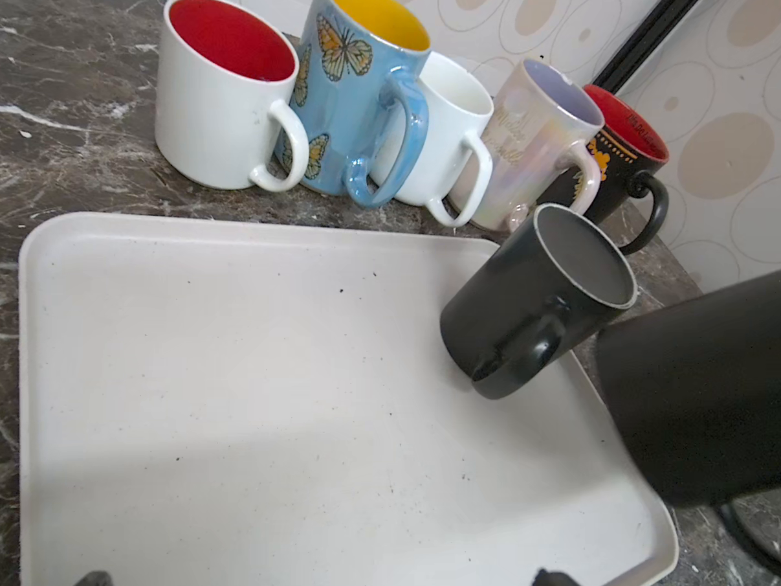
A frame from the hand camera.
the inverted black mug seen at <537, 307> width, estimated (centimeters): 7.3
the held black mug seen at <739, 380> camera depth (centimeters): 16.4
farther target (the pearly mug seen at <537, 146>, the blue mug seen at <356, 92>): pearly mug
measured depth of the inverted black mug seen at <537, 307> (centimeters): 26.3
